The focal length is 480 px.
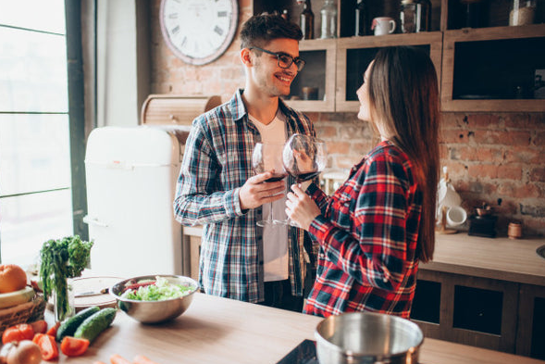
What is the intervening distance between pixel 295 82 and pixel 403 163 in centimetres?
194

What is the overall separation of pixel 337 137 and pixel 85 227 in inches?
80.5

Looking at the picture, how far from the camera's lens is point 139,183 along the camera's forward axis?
114 inches

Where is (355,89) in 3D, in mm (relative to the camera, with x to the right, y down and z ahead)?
(468, -520, 2713)

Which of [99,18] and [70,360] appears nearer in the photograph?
[70,360]

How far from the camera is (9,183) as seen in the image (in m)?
3.17

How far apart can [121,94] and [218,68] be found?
0.78 meters

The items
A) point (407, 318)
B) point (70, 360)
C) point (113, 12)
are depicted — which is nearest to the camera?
point (70, 360)

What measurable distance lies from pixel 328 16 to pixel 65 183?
2250 millimetres

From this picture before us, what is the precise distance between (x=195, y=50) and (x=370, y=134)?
142 cm

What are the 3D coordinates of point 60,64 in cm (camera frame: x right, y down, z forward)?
(-154, -86, 351)

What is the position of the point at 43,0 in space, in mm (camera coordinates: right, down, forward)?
(-1590, -1262, 3360)

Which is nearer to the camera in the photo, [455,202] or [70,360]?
[70,360]

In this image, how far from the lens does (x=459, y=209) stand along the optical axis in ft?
9.03

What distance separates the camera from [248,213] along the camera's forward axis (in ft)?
5.99

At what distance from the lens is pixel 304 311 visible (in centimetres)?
143

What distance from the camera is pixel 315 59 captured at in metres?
2.90

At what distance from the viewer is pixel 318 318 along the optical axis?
1.36 meters

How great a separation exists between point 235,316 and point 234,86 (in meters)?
2.30

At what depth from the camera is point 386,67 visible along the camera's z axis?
124 centimetres

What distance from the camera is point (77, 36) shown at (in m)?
3.59

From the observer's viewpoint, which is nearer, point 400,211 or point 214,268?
point 400,211

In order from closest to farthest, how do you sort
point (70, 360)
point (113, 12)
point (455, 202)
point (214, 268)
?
1. point (70, 360)
2. point (214, 268)
3. point (455, 202)
4. point (113, 12)
